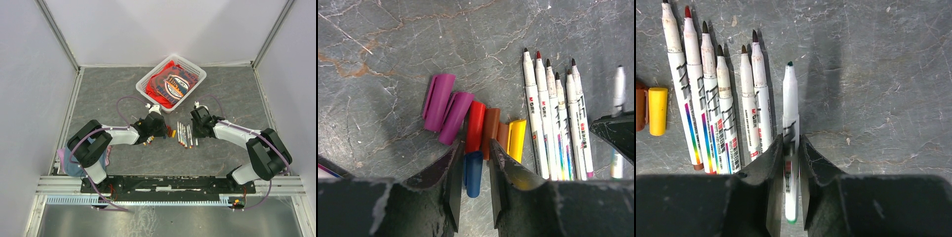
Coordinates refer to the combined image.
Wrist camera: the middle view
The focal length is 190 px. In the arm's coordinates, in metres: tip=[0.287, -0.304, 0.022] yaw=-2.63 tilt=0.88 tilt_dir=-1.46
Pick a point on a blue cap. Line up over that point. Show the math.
Blue cap: pixel (473, 173)
Where the gripper would land: (475, 143)
Gap right in the image ≈ -0.003 m
Gap up in the image ≈ -0.025 m
Image right, in the arm's axes = (cos(yaw), sin(yaw)) = (cos(-2.63), sin(-2.63)) = (-0.872, -0.490)
Image up, in the arm's axes = (-sin(yaw), cos(yaw)) = (0.490, -0.872)
Move = gap right × image right + gap up × image up = -0.003 × (-0.872, -0.490) + (-0.025) × (0.490, -0.872) = (-0.010, 0.023) m
Target = tip + move = (0.287, -0.304) + (-0.010, 0.023) = (0.277, -0.281) m
Distance to move = √((-0.010)² + 0.023²) = 0.025 m
Lined up before the move (within 0.02 m)? 0.025 ≥ 0.02, so no
